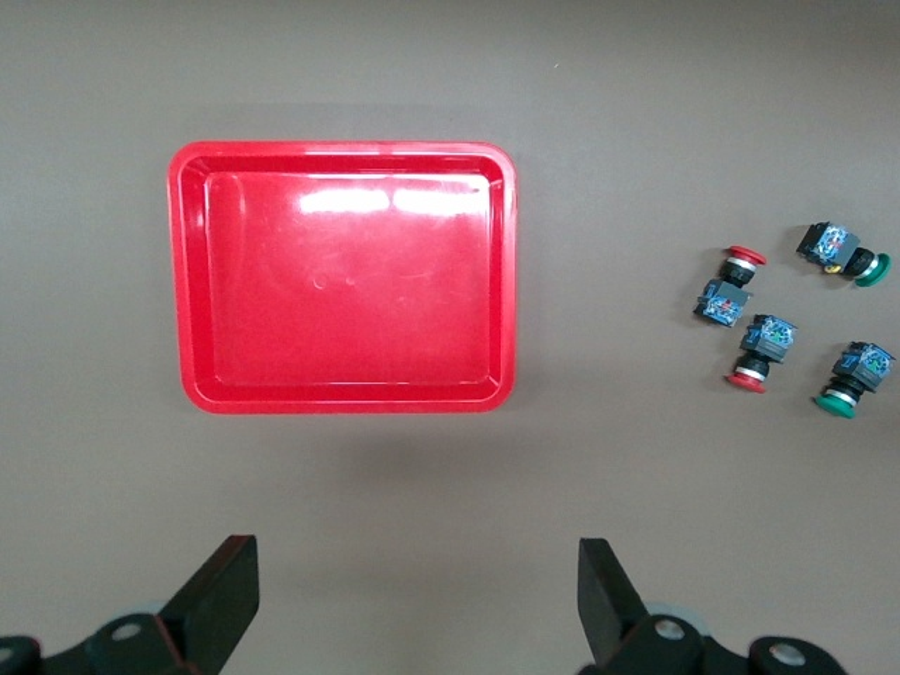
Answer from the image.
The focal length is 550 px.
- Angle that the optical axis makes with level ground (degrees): 82
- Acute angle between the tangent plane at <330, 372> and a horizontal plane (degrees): 0
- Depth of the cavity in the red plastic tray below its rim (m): 0.029
